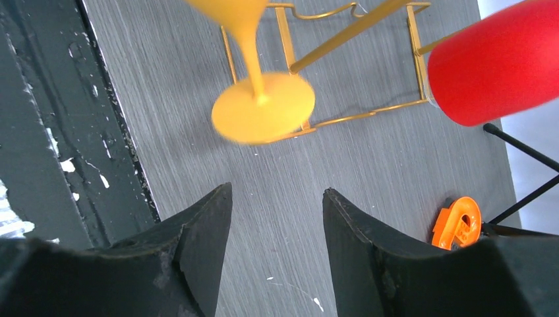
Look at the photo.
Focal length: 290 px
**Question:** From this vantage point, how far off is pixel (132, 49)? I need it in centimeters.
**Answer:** 29.8

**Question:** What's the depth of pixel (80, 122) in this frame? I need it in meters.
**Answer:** 0.275

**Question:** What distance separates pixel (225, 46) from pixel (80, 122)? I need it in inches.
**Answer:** 6.9

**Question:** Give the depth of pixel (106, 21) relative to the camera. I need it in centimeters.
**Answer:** 28.7

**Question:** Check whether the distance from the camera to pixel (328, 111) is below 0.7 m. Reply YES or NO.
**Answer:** YES

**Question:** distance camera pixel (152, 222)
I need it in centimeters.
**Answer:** 30.3

